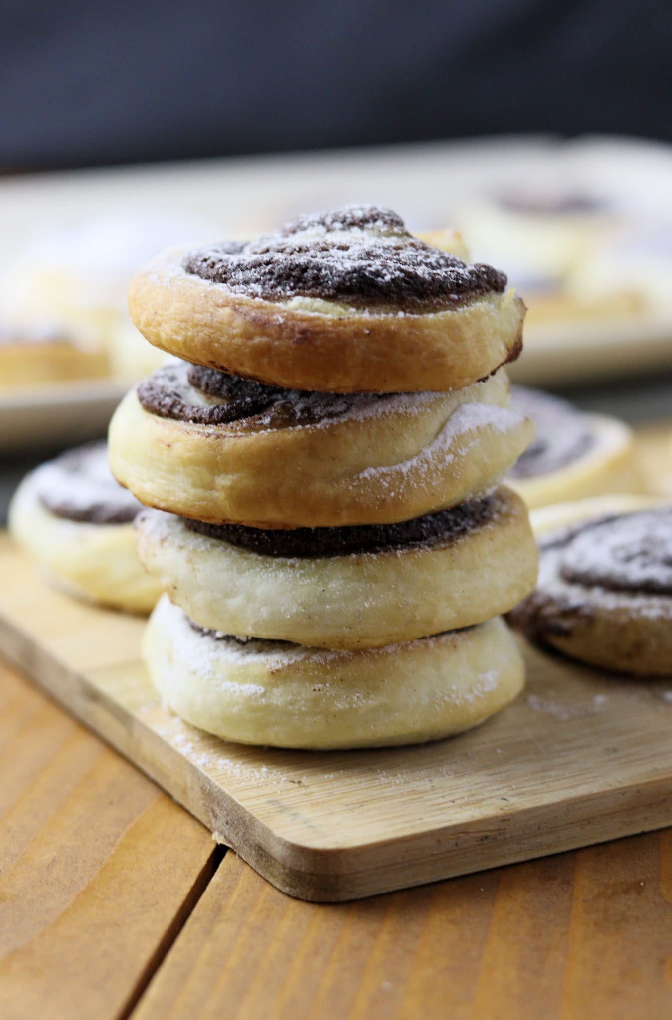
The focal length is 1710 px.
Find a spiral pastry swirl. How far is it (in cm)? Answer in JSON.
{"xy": [331, 309], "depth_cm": 29.6}
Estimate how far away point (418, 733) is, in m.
0.32
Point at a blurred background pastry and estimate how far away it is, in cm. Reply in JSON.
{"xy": [83, 530], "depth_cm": 40.7}
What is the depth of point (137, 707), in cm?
33.8
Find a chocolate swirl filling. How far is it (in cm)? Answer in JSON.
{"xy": [348, 264], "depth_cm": 30.0}
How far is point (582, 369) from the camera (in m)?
0.54
